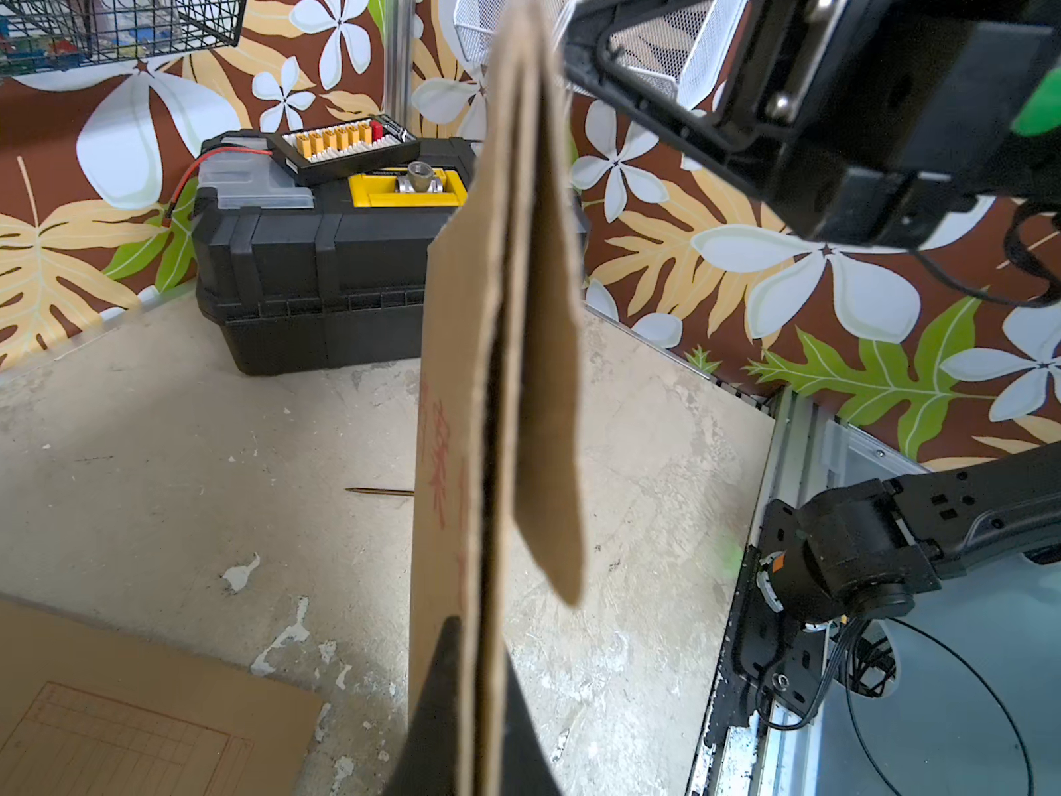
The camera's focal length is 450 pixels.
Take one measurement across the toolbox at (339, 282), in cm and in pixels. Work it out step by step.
Real size ≈ 18.6 cm
Opposite edges: (332, 181), (345, 365)
Size in pixels = sqrt((345 - 332)^2 + (365 - 181)^2) = 184 px
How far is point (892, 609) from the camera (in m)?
0.337
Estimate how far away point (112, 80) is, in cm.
44.3
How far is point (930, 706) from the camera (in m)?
0.408
